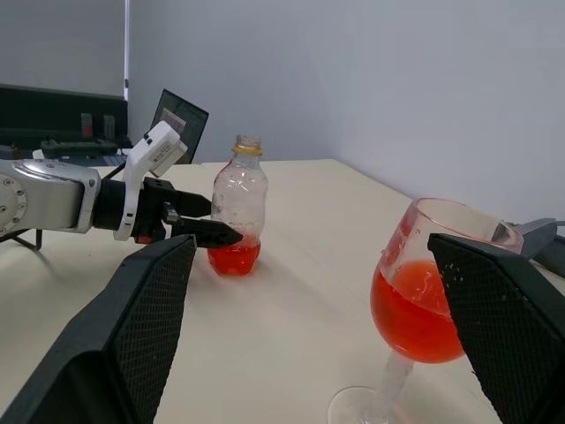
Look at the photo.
Is the spot at 314,324 more remote from the camera than the spot at 43,168?

Yes.

Is the spot at 515,360 more than 3 cm from where the picture was taken?

Yes.

Depth to the spot at 327,320, please. Answer in a sentence.

The spot at 327,320 has a depth from the camera of 36.1 cm.

How far is the spot at 164,209 from me, looking through this camera? Answer in a sentence.

In this image, the depth of the spot at 164,209 is roughly 33.3 cm.

Could you estimate how far the spot at 155,245 is from the camera? Answer in a sentence.

Seen from the camera, the spot at 155,245 lies at a depth of 8.7 cm.

From where this photo was taken, how far away is the spot at 515,404? Answer in a sentence.

The distance between the lens and the spot at 515,404 is 6.8 cm.

Distance from the spot at 155,245 to the spot at 314,324? Answer in a sentence.

The Euclidean distance from the spot at 314,324 to the spot at 155,245 measures 29.3 cm.

